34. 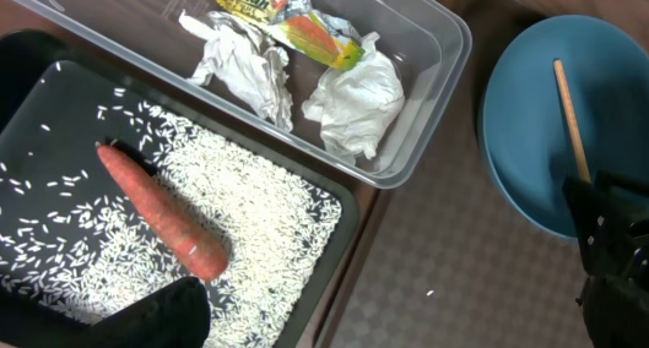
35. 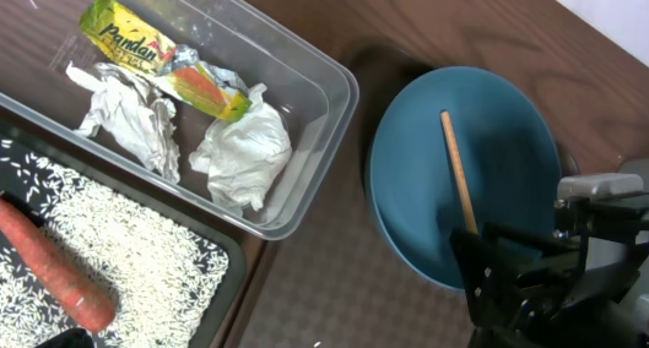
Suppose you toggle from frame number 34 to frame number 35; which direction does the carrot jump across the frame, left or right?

left

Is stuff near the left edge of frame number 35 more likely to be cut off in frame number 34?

no

